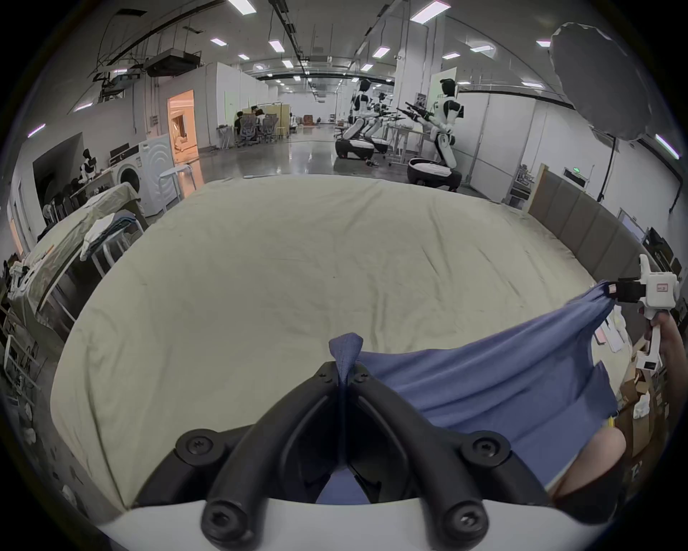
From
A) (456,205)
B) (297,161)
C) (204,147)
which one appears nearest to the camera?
(456,205)

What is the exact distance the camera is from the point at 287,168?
2.963 meters

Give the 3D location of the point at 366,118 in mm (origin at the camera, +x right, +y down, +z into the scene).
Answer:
(392, -2843, 2939)

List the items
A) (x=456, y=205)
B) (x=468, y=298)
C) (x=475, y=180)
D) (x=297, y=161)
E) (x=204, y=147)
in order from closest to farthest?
(x=468, y=298) < (x=456, y=205) < (x=475, y=180) < (x=297, y=161) < (x=204, y=147)

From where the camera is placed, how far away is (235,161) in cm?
352.6

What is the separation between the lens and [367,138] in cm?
399.0

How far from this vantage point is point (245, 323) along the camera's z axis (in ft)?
0.909

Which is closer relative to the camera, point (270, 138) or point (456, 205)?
point (456, 205)

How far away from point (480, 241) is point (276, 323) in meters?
0.614

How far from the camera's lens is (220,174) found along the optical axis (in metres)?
2.831

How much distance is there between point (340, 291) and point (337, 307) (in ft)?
0.119

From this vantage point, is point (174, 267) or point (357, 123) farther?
point (357, 123)

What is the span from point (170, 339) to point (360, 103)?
3958mm

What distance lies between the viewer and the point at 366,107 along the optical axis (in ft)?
8.997

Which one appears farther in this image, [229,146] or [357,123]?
[229,146]

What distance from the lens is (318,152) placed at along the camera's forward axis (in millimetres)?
4088

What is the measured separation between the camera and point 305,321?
0.955 feet

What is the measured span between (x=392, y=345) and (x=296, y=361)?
0.435ft

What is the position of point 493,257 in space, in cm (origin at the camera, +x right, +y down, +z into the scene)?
(42.7, -5.3, 47.8)

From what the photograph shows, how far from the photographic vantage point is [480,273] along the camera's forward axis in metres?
0.416

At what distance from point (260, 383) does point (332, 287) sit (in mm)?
193

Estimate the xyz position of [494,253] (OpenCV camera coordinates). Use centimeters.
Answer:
(44.7, -6.9, 49.7)

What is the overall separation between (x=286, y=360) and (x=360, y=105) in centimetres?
394.5
